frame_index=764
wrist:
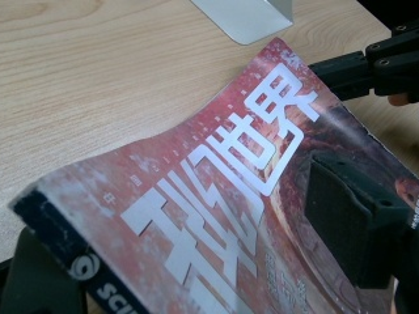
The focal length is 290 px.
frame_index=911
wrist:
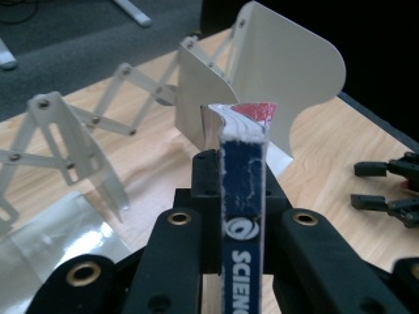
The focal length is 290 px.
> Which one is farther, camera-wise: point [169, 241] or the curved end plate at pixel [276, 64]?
the curved end plate at pixel [276, 64]
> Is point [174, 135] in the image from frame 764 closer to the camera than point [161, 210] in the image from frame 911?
yes
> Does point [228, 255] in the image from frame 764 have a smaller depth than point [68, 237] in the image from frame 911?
yes
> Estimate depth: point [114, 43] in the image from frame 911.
about 59 inches
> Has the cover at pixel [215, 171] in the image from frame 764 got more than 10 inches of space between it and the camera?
no
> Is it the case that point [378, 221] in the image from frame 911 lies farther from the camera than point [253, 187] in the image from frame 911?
yes
